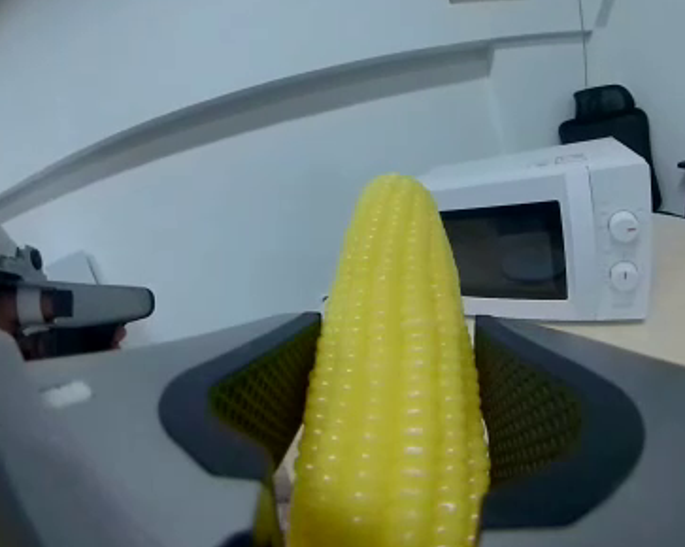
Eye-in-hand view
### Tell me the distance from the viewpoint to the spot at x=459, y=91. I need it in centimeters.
109.2 cm.

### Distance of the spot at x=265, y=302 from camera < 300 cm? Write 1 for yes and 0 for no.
1

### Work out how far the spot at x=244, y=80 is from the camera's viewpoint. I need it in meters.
1.019 m.

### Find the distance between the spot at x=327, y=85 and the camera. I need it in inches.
44.6 in.

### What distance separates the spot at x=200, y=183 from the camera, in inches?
53.3 in.

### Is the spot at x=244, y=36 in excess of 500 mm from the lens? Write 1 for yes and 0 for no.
1

